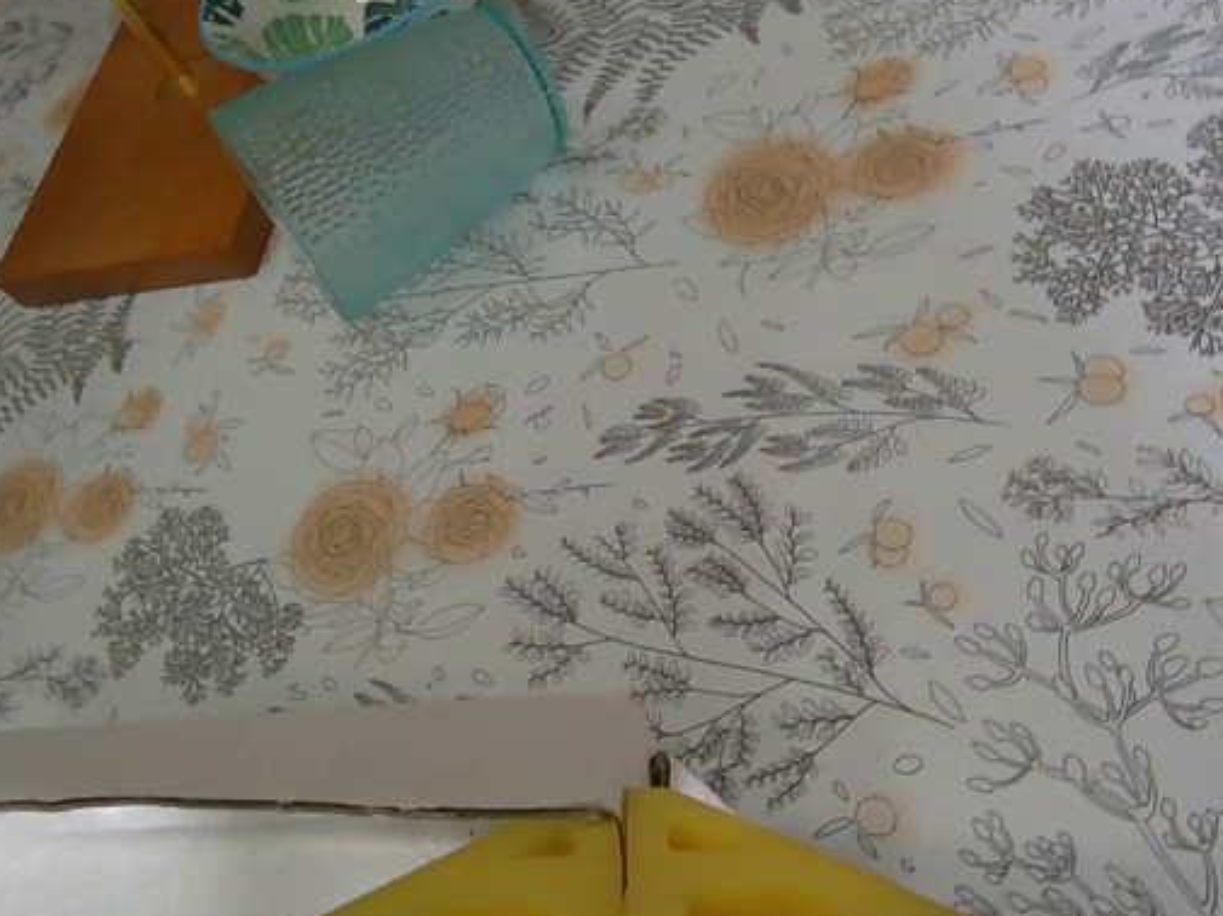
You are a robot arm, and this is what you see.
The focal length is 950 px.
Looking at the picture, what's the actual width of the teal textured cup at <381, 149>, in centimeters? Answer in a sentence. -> Edge to edge, the teal textured cup at <381, 149> spans 6.5 cm.
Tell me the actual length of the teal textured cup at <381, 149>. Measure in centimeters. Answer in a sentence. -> A ruler laid along the teal textured cup at <381, 149> would read about 9.9 cm.
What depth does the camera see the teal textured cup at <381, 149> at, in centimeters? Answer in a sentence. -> The depth of the teal textured cup at <381, 149> is 28.3 cm.
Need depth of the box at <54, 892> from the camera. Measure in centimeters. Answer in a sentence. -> The camera is separated from the box at <54, 892> by 10.7 cm.
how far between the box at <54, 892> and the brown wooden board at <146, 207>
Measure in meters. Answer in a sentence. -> The distance of the box at <54, 892> from the brown wooden board at <146, 207> is about 0.337 m.
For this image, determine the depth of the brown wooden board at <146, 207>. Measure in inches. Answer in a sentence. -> The brown wooden board at <146, 207> appears at a camera distance of 14.9 in.
